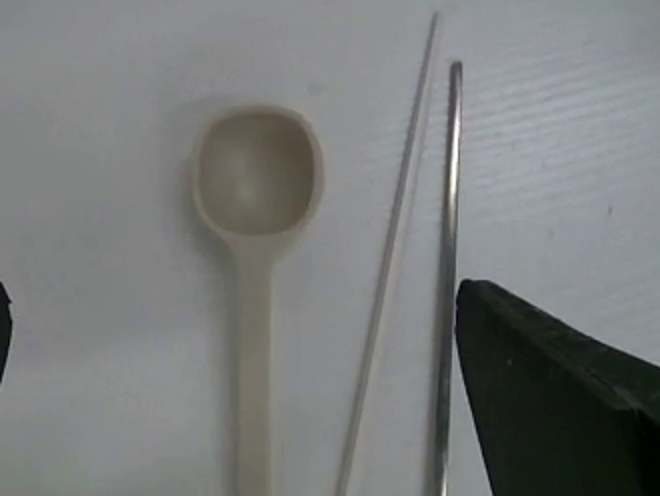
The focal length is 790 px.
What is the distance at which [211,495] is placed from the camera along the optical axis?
275 millimetres

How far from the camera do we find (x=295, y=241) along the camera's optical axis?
11.01 inches

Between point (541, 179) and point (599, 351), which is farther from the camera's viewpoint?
point (541, 179)

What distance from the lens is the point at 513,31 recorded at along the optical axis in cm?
29.3

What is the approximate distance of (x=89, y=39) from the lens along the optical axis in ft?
0.95

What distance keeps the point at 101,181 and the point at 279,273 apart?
2.95 inches

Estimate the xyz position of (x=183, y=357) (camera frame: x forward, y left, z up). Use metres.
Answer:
(0.280, 0.053, -0.039)

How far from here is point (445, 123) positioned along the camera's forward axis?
0.29 m

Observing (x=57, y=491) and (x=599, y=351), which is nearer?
(x=599, y=351)

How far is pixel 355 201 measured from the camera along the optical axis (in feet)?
0.94

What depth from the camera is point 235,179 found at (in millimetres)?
285

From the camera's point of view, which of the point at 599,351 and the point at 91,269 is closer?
the point at 599,351

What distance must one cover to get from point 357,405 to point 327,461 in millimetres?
22

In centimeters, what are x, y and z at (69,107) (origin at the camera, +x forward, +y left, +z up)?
(28.8, 9.9, 5.4)

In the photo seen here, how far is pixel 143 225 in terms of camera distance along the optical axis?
0.28 meters

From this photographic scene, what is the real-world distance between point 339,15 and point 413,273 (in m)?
0.10

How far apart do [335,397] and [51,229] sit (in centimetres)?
12.1

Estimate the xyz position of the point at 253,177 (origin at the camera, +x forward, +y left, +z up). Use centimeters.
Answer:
(28.5, 2.9, 2.6)

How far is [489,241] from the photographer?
28.5 centimetres

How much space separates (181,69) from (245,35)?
2.7 centimetres

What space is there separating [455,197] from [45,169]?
15.2 centimetres
